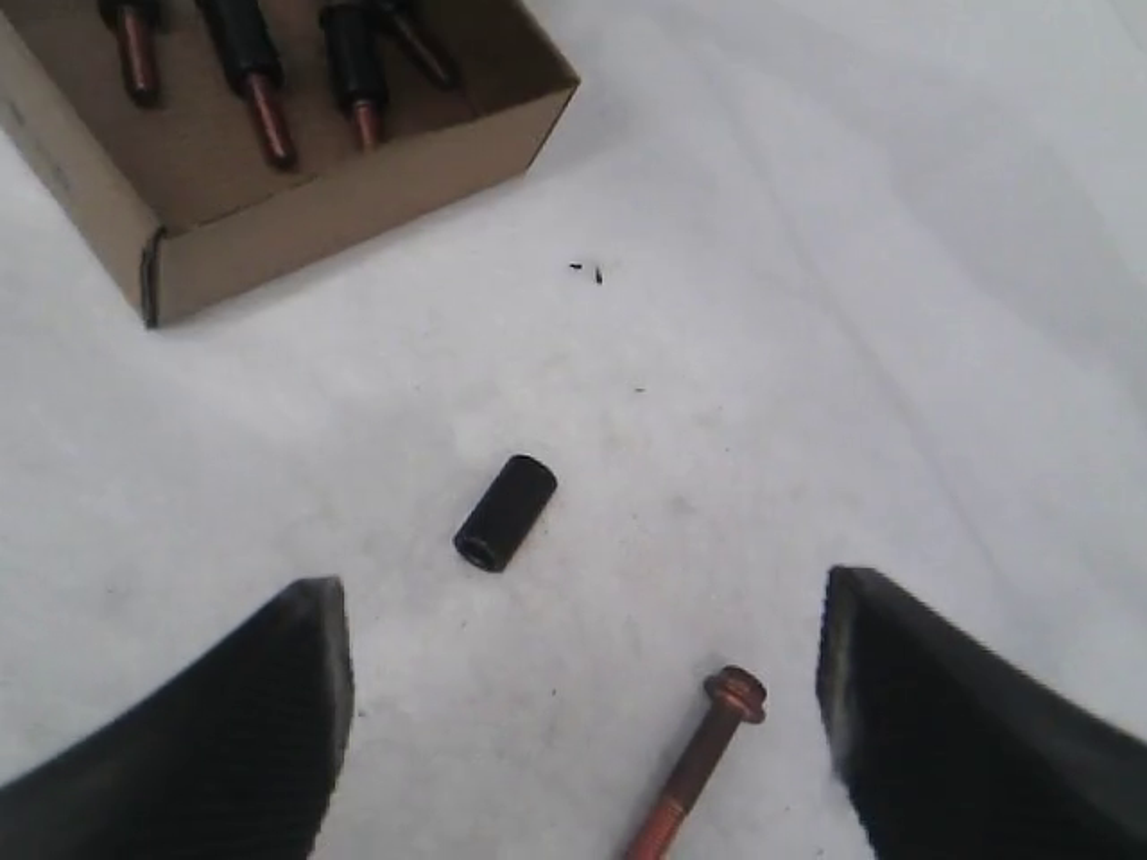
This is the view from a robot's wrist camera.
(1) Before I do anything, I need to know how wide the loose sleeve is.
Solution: Roughly 1.7 cm.
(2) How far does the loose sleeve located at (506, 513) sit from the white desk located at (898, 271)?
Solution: About 22.0 cm apart.
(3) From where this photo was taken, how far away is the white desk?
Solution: Around 38.1 cm.
